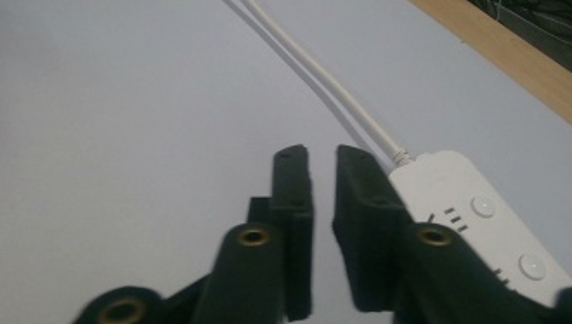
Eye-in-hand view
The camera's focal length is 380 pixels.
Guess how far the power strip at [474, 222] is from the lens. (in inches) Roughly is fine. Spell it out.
Nine inches.
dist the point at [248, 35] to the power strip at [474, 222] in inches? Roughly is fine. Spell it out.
Ten inches.
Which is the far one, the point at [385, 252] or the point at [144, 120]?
The point at [144, 120].
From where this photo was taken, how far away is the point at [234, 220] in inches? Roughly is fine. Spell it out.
Ten inches.
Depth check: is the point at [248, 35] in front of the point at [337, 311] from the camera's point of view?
No.
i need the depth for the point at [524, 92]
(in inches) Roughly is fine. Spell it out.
Fourteen inches.
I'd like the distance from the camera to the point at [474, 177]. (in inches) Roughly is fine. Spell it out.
Ten inches.
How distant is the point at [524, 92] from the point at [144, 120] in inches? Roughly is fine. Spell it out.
Thirteen inches.
